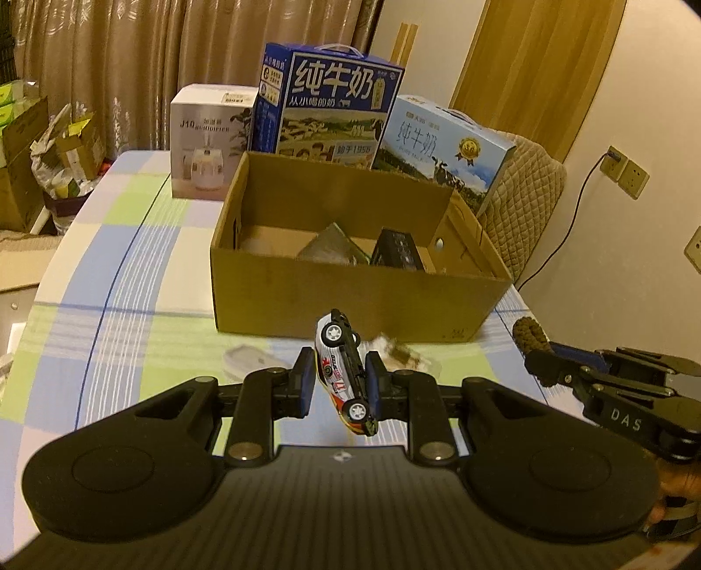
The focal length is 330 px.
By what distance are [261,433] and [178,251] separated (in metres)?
0.431

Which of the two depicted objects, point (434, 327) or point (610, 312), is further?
point (610, 312)

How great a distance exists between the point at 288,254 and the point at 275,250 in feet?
0.067

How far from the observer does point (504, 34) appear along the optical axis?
55.2cm

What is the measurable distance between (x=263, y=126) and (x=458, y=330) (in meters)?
0.426

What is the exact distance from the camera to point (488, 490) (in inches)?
1.78

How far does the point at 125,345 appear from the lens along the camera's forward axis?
30.8cm

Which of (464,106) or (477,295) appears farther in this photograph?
(464,106)

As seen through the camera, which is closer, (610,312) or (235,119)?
(235,119)

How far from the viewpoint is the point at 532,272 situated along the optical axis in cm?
102.5

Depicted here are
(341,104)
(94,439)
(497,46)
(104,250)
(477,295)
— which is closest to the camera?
(94,439)

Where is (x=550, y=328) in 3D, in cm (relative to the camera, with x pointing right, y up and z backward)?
(70.7, -17.1, -93.6)

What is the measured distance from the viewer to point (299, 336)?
374mm

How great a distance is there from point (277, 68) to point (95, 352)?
44.5cm

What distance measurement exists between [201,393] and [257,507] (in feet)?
0.152

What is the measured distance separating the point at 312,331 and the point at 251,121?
0.329 meters

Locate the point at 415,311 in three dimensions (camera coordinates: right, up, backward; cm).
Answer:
(8.3, -3.8, -36.0)

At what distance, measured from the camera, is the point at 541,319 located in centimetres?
97.5

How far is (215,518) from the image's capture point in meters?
0.040

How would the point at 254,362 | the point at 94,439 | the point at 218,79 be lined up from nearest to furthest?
1. the point at 94,439
2. the point at 254,362
3. the point at 218,79

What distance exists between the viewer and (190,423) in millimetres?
67

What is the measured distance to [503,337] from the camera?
1.508ft

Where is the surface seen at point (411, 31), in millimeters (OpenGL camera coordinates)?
(220, 779, -806)
